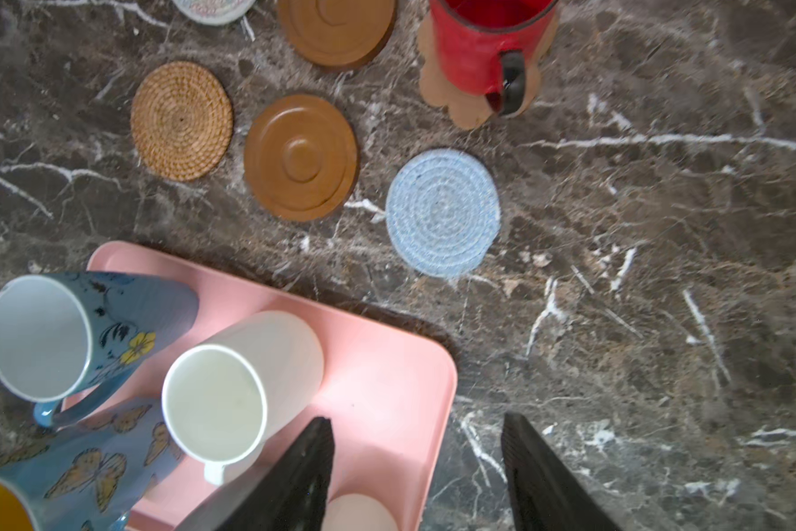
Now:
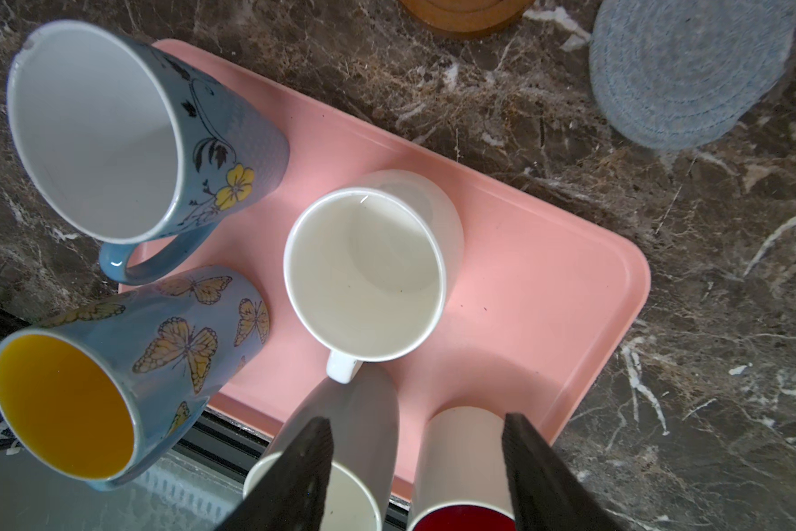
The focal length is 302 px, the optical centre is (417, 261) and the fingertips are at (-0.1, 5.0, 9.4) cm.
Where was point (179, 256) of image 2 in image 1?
[101, 398]
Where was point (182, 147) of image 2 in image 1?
[91, 336]
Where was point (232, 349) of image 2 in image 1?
[141, 469]
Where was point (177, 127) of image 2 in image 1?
[89, 325]
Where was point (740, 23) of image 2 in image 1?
[467, 202]
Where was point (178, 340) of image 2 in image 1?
[89, 467]
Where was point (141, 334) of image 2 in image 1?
[58, 466]
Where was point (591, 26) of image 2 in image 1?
[384, 209]
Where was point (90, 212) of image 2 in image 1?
[29, 381]
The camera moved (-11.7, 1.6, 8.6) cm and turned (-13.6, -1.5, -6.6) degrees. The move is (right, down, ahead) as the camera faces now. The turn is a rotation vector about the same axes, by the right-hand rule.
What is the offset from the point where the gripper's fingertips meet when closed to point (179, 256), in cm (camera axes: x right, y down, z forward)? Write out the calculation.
Match in image 1: (101, 398)
Lens distortion: small
With the camera's turn undone = (101, 398) rotated by (13.6, 1.5, 6.6) degrees = (127, 284)
Shift in x = 127 - 179 = -52 px
Pixels from centre = 127 - 417 = -290 px
Depth = (focal length * move right - pixels from centre * move ahead) / shift = (302 * (-11.7) - (-290) * 8.6) / (-52) = (-3533.4 - (-2494)) / (-52) = -1039.4 / (-52) = 20.0 cm
Right of the camera = (x - centre x) * depth / focal length = (179 - 417) * 20.0 / 302 = -15.8 cm
Down from the camera = (y - centre y) * depth / focal length = (256 - 261) * 20.0 / 302 = -0.3 cm
Offset = (right, down, depth) - fingertips = (-15.8, -0.3, 20.0) - (-0.1, 5.0, 9.4) = (-15.7, -5.3, 10.6) cm
Between the fingers? no
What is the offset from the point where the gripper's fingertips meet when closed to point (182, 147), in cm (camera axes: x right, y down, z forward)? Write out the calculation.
Match in image 1: (91, 336)
Lens distortion: small, but non-square pixels can throw off triangulation
Depth by eye: about 12.0 cm
Right of the camera: about -9.4 cm
Down from the camera: about -4.3 cm
Offset = (right, down, depth) - fingertips = (-9.4, -4.3, 12.0) - (-0.1, 5.0, 9.4) = (-9.3, -9.3, 2.6) cm
Between the fingers? no
